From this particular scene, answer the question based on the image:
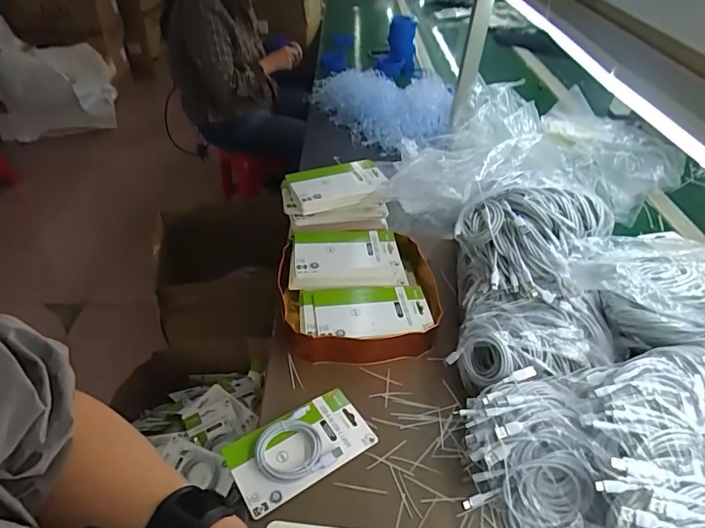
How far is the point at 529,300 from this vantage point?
2.253 feet

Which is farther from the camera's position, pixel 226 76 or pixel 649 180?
pixel 226 76

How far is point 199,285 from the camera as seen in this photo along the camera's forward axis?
1.313 metres

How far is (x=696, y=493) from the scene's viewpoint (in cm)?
44.8

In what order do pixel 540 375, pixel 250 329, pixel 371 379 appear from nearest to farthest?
pixel 540 375
pixel 371 379
pixel 250 329

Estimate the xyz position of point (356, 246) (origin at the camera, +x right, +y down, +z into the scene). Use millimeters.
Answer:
(6, -31, 809)

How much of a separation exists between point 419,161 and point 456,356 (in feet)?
1.415

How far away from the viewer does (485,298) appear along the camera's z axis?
0.701 m

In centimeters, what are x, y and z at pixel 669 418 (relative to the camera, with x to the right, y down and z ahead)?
(34.7, 16.9, 49.7)

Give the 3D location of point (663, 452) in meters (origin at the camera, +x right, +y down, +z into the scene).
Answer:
(0.327, 0.198, 0.477)

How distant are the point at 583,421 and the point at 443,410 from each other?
0.590 feet

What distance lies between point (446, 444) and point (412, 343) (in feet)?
0.550

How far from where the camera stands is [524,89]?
1.646 meters

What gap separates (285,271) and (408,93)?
0.846 m

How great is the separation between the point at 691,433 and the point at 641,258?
222 millimetres

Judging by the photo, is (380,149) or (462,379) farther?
(380,149)

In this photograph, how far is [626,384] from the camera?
541 millimetres

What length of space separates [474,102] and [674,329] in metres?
0.819

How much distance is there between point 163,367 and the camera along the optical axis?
1.121m

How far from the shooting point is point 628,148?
1136 millimetres

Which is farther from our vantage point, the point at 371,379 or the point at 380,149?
the point at 380,149

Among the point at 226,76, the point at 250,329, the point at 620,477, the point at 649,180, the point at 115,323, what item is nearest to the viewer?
the point at 620,477

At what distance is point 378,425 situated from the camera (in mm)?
628
